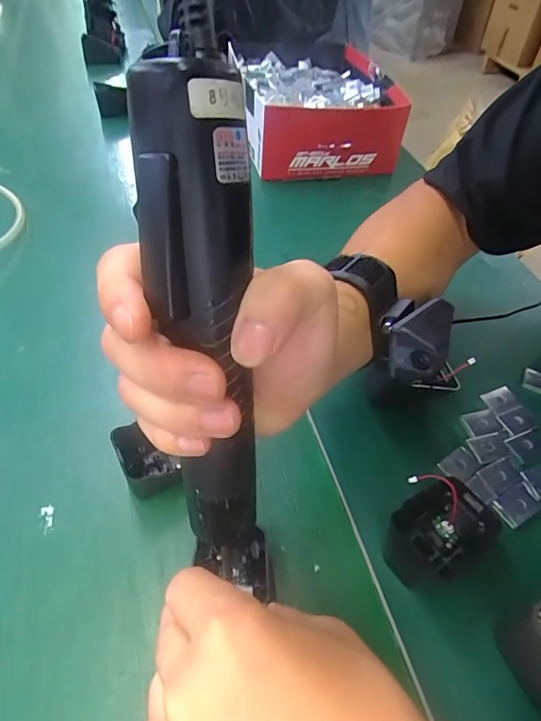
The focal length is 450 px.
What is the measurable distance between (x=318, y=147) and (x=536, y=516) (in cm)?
46.0

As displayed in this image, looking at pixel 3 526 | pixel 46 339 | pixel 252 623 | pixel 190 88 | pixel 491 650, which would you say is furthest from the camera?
pixel 46 339

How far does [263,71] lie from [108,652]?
2.320 ft

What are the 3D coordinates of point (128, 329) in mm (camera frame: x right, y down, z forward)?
(-48, -10, 151)

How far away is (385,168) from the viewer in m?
0.595

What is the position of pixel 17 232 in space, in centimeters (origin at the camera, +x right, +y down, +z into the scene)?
(-26.4, -13.4, 46.7)

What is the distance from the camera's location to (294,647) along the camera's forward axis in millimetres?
151

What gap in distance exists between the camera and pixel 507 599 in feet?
0.856

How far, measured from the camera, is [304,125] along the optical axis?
521 millimetres

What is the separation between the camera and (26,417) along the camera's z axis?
342 mm

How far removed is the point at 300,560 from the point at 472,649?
0.346ft

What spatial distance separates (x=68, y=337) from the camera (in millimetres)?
404

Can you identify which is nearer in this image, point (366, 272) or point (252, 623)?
point (252, 623)

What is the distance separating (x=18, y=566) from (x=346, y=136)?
0.544 metres

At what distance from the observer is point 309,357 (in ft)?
0.630

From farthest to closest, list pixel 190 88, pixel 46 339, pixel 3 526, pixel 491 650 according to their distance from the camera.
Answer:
pixel 46 339, pixel 3 526, pixel 491 650, pixel 190 88

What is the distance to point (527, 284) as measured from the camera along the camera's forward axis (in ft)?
1.550

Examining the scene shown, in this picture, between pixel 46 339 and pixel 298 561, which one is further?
pixel 46 339

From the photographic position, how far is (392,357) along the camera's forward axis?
252 mm

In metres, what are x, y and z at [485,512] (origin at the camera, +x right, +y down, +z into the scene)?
(0.133, 0.094, 0.278)

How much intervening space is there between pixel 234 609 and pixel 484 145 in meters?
0.317

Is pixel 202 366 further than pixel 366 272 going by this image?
No

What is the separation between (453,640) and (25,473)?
11.55 inches
